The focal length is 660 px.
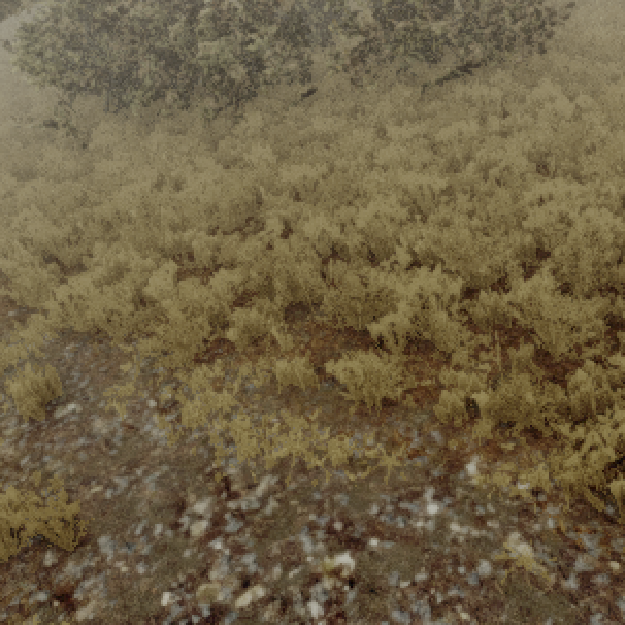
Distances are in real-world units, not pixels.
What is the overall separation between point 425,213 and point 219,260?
2.68 metres

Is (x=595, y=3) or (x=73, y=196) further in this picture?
(x=595, y=3)

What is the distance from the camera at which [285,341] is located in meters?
6.85

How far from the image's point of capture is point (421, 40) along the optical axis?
10513mm

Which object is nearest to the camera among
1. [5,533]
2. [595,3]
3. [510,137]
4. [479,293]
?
[5,533]

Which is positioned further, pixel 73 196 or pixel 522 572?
pixel 73 196

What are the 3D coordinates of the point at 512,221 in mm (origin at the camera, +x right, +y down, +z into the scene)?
(2278, -1072, 7465)

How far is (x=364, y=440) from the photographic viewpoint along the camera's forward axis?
5.75 m

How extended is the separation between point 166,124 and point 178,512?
853cm

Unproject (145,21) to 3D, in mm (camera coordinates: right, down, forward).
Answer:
(-3314, -5770, 12248)

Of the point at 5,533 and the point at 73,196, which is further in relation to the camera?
the point at 73,196

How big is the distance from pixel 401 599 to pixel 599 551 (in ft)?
4.42

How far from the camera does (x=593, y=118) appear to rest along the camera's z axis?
900 cm

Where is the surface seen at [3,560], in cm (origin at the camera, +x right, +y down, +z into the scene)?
(-246, 190, 565)

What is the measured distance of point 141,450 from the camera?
626 cm

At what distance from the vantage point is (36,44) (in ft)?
36.6

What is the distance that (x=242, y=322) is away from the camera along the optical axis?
7031mm

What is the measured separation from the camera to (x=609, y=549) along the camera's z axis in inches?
186

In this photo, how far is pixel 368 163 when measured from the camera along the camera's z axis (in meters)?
9.48

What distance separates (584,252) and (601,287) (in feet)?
1.26

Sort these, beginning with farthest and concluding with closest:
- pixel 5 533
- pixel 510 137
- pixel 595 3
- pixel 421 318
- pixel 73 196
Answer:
1. pixel 595 3
2. pixel 73 196
3. pixel 510 137
4. pixel 421 318
5. pixel 5 533

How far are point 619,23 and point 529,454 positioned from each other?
34.1 feet

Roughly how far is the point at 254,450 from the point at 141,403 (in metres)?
1.49
